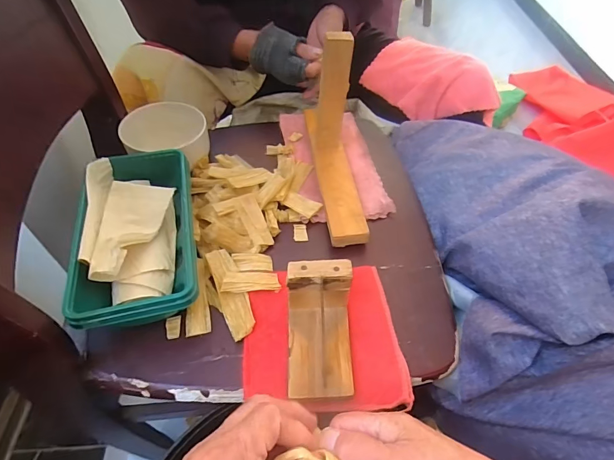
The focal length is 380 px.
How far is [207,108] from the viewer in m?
0.711

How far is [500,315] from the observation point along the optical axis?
1.208ft

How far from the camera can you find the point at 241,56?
2.084ft

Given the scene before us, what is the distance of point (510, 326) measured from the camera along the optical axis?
0.347 m

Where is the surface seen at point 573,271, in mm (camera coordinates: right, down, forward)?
(233, 36, 320)

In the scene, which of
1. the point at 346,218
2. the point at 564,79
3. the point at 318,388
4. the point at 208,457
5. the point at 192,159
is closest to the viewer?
the point at 208,457

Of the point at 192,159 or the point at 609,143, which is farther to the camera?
the point at 609,143

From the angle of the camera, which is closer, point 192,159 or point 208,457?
point 208,457

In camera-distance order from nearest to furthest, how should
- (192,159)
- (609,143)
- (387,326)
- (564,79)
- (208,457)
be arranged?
(208,457), (387,326), (192,159), (609,143), (564,79)

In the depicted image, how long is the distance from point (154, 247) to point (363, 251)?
0.785ft

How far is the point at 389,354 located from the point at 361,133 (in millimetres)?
359

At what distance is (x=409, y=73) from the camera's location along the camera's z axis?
751 mm

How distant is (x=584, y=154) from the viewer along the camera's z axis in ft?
3.817

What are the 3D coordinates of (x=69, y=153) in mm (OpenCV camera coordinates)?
(-350, -114, 593)

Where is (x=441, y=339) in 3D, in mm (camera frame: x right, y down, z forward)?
(142, 115, 394)

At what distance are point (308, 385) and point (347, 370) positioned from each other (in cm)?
3.9

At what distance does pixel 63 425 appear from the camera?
0.745 m

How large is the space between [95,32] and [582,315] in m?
1.138

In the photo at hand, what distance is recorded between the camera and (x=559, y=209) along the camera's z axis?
1.165 feet

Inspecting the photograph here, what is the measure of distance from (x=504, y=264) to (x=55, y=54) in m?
0.535

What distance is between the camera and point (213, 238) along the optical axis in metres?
0.451

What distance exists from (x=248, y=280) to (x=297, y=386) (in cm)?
12.5

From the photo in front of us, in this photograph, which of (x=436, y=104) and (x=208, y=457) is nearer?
(x=208, y=457)
